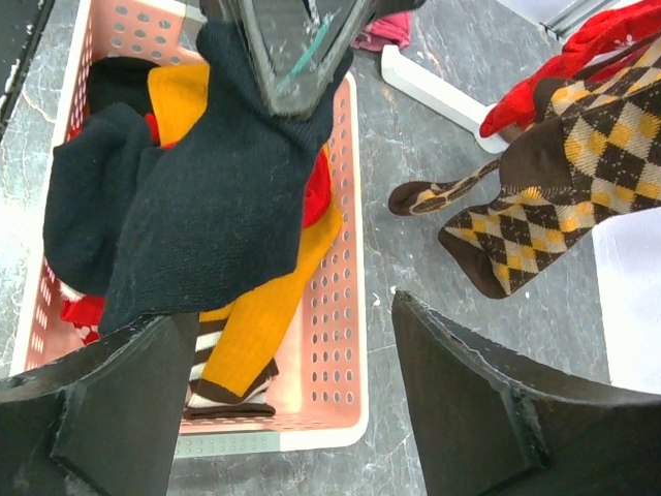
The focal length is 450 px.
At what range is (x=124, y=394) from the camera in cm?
8.3

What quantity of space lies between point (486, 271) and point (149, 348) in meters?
0.351

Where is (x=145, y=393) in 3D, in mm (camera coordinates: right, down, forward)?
(-41, 32, 95)

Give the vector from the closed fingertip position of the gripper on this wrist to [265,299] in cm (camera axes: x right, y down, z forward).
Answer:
(-3.4, 1.9, 16.9)

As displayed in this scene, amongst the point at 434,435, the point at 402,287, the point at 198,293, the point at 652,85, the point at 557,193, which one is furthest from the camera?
the point at 402,287

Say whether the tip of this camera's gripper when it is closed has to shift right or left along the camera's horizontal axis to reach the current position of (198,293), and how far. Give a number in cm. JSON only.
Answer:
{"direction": "left", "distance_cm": 2.6}

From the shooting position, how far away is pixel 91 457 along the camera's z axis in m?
0.070

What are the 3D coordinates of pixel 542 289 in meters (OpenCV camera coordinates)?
(0.263, 0.052, 0.572)

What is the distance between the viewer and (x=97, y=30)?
30.4 centimetres

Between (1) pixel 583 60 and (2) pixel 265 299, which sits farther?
(1) pixel 583 60

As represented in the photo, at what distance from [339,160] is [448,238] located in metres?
0.125

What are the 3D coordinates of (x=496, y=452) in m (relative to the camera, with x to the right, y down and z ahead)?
(0.027, 0.033, 0.073)

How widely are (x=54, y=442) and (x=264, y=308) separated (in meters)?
0.258

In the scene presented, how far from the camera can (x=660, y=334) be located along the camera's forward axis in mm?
590

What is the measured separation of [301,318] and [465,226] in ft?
0.541

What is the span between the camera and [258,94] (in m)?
0.132

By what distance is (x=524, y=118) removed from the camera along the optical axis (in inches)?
16.14

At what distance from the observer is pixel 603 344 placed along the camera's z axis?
23.99 inches

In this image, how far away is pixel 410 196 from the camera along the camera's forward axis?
42.1cm

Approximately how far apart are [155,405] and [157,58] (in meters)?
0.318

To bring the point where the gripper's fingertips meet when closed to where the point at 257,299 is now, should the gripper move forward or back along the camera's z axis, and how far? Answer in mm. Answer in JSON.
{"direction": "forward", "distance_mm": 167}

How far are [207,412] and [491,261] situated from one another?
0.267 metres

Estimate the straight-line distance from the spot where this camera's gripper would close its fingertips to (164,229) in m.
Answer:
0.048

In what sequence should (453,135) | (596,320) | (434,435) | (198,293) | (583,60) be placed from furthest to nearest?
(596,320), (453,135), (583,60), (198,293), (434,435)

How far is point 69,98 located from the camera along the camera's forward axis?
253 millimetres

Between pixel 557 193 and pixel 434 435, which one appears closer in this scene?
pixel 434 435

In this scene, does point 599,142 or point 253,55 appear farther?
point 599,142
